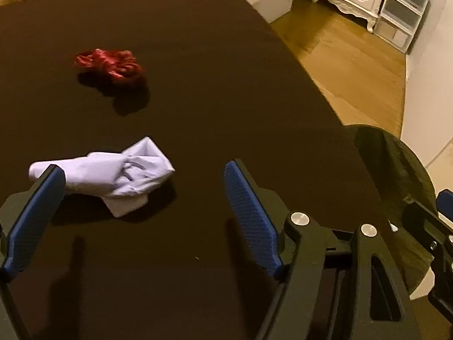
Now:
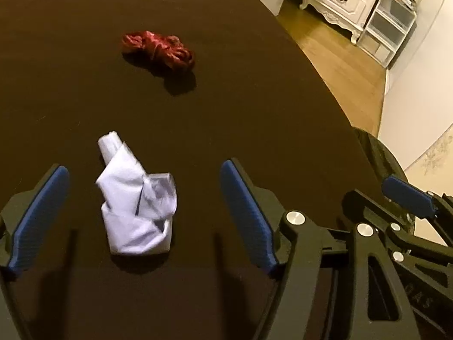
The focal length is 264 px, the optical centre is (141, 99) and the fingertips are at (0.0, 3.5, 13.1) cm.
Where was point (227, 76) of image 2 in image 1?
[186, 87]
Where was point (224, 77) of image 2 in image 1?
[183, 89]
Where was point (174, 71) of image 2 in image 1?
[122, 88]
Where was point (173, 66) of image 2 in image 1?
[118, 84]
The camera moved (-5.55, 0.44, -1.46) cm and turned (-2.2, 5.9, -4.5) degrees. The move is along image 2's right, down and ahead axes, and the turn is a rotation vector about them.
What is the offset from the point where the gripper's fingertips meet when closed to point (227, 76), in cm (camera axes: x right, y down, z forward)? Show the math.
Same point in image 1: (186, 87)
Lens distortion: small
Corrected for the turn = (186, 87) rotated by (2.2, -5.9, 4.5) degrees = (160, 80)
Disparity in x = 160 − 227 = -67 px
Pixels from centre = 160 − 141 = 19 px
Depth = (focal length × move right − pixels from centre × move ahead) / disparity = (264 × (-5.55) − 19 × (-1.46)) / (-67) = (-1465.2 − (-27.74)) / (-67) = -1437.46 / (-67) = 21.5 cm
Right of the camera ≈ 7.2 cm
Down from the camera ≈ -1.9 cm
Offset = (right, down, depth) − fingertips = (7.2, -1.9, 21.5) − (0.0, 3.5, 13.1) = (7.2, -5.4, 8.4) cm
Between the fingers? no
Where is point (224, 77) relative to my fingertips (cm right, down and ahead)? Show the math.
Same point in image 1: (183, 89)
Lens distortion: small
Corrected for the turn = (183, 89) rotated by (2.2, -5.9, 4.5) degrees = (157, 81)
Disparity in x = 157 − 224 = -67 px
Pixels from centre = 157 − 141 = 16 px
Depth = (focal length × move right − pixels from centre × move ahead) / disparity = (264 × (-5.55) − 16 × (-1.46)) / (-67) = (-1465.2 − (-23.36)) / (-67) = -1441.84 / (-67) = 21.5 cm
Right of the camera ≈ 7.1 cm
Down from the camera ≈ -1.8 cm
Offset = (right, down, depth) − fingertips = (7.1, -1.8, 21.5) − (0.0, 3.5, 13.1) = (7.1, -5.3, 8.4) cm
Between the fingers? no
